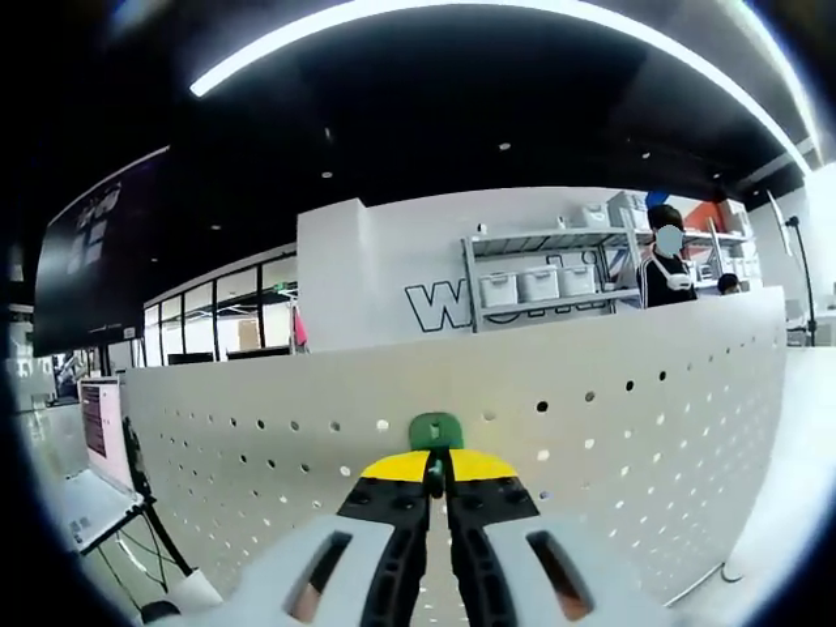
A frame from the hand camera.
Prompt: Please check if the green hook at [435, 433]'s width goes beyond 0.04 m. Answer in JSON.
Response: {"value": false}

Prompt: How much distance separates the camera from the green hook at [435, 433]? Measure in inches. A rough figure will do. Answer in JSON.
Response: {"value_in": 5}

